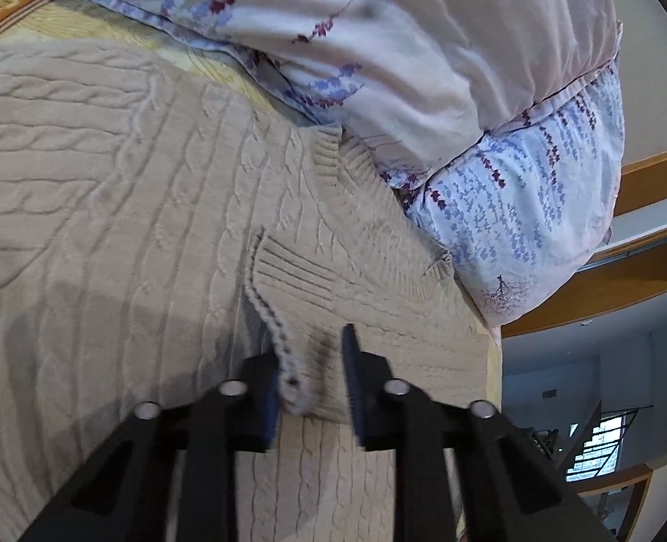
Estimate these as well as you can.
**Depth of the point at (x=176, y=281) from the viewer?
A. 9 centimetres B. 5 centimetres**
A.

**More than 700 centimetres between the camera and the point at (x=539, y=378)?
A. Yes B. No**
B.

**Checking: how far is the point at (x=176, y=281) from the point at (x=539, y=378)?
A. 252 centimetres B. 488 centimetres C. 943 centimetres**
B.

